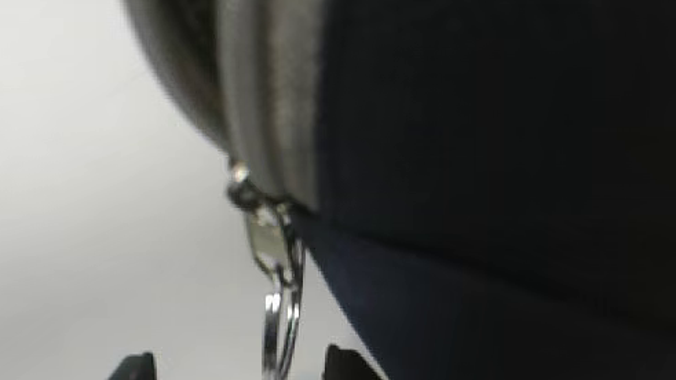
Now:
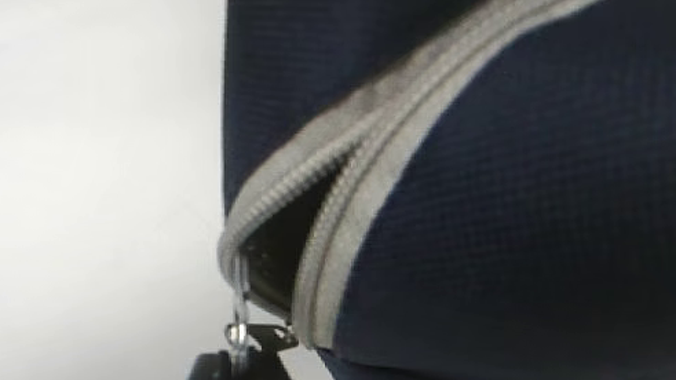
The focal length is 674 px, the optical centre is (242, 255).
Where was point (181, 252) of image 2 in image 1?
[136, 125]
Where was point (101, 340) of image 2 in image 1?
[19, 232]
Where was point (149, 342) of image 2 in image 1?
[81, 237]
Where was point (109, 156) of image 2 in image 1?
[57, 2]
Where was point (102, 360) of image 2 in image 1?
[18, 256]
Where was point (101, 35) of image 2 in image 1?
out of view
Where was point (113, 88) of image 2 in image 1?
out of view
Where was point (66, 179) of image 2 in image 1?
[0, 29]
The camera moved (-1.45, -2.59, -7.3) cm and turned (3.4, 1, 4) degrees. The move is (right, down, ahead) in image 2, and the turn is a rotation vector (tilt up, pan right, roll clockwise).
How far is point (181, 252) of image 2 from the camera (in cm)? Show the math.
Match in image 1: (136, 125)
Lens distortion: small
With the camera's turn undone = (136, 125) rotated by (-3.4, -1, -4) degrees = (118, 174)
Shift in y = 174 - 252 = -78 px
Pixels from centre = 174 - 255 = -81 px
Depth = (focal length · move down - pixels from centre · move ahead) / shift = (674 · (-2.59) - (-81) · (-7.3)) / (-78) = (-1745.66 - 591.3) / (-78) = -2336.96 / (-78) = 30.0 cm
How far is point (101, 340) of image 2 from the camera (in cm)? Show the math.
Match in image 1: (19, 232)
Lens distortion: small
With the camera's turn undone = (19, 232) rotated by (-3.4, -1, -4) degrees = (6, 288)
Shift in x = 6 - 101 = -95 px
Pixels from centre = 6 - 242 = -236 px
Depth = (focal length · move right - pixels from centre · move ahead) / shift = (674 · (-1.45) - (-236) · (-7.3)) / (-95) = (-977.3 - 1722.8) / (-95) = -2700.1 / (-95) = 28.4 cm
